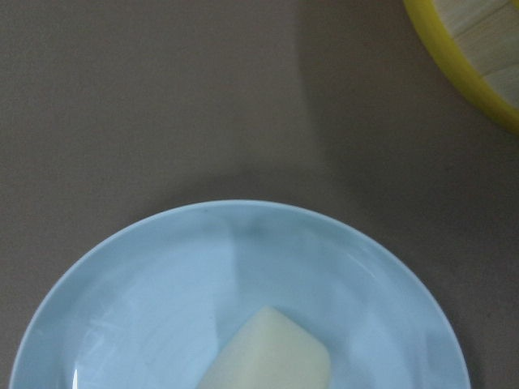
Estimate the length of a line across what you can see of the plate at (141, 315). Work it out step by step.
Physical span ≈ 15.0 cm
Edge pixels: (48, 294), (430, 294)
Apparent span = 430 − 48 = 382 px
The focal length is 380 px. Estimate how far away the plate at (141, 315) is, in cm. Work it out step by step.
Distance from the camera = focal length × physical span ÷ apparent span = 380 × 15.0 ÷ 382 = 14.9 cm
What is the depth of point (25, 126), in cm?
16.3
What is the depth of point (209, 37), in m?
0.160
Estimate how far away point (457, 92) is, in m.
0.161
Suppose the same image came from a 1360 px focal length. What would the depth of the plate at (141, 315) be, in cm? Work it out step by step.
Distance from the camera = focal length × physical span ÷ apparent span = 1360 × 15.0 ÷ 382 = 53.4 cm
